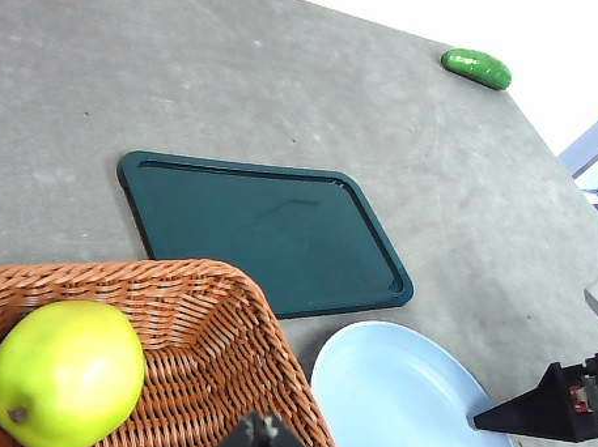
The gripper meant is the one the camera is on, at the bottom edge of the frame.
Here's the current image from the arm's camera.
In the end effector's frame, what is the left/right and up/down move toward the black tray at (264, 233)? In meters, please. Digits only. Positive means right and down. 0.003, 0.047
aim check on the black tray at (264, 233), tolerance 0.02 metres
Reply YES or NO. NO
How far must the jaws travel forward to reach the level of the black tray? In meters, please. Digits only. 0.402
